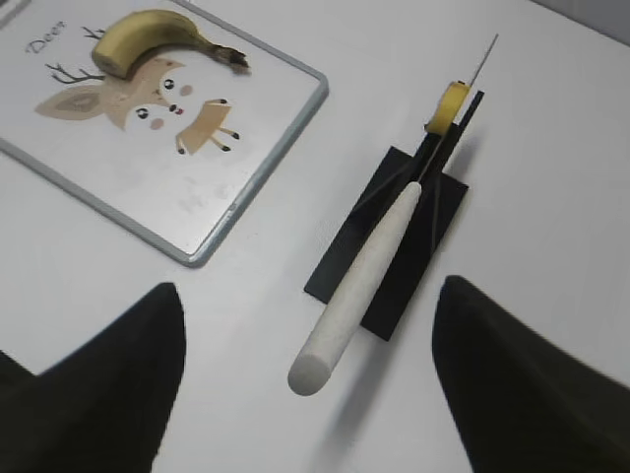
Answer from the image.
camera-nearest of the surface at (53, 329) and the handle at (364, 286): handle at (364, 286)
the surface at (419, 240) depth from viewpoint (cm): 38
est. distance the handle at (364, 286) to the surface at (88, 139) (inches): 12
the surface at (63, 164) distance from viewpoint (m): 0.42
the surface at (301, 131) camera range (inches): 18
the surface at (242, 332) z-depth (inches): 15
